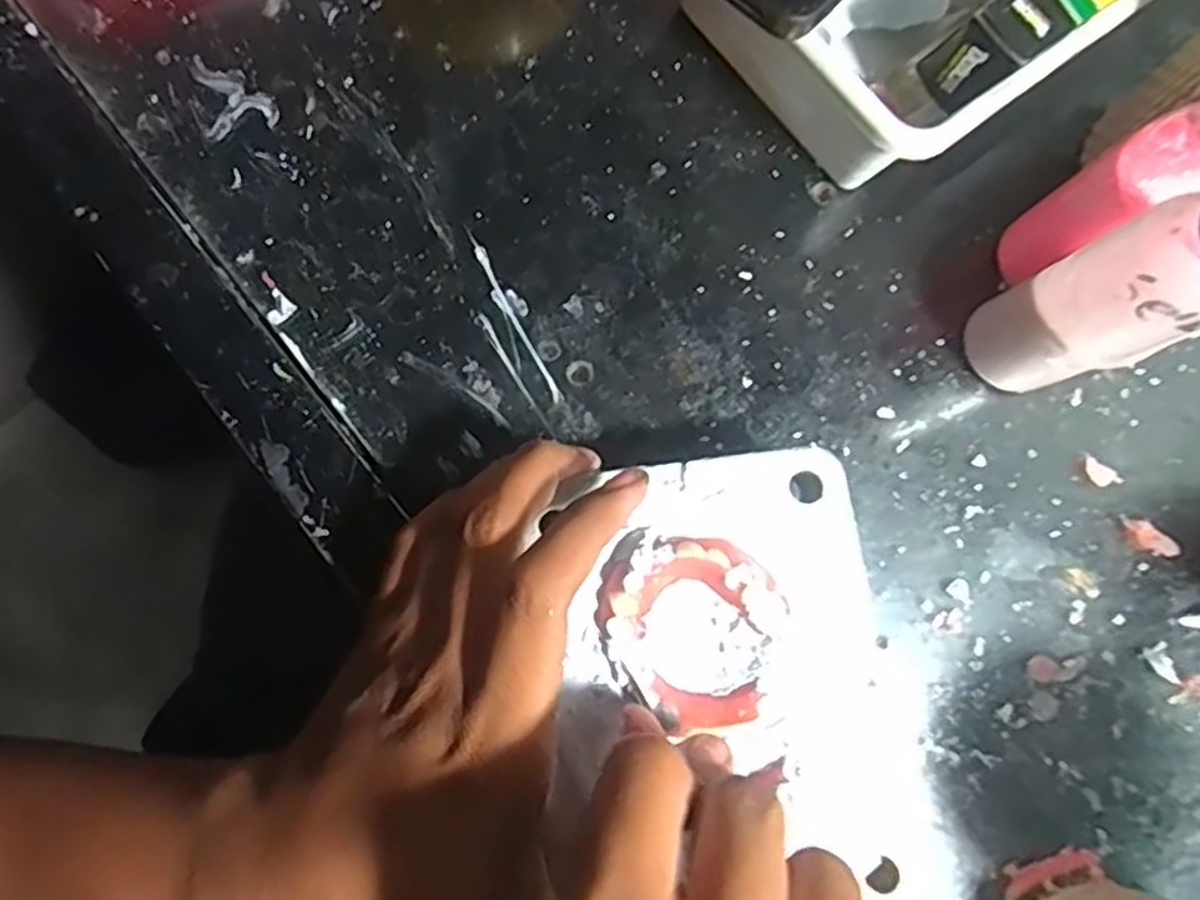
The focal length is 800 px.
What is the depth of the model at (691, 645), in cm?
24.9
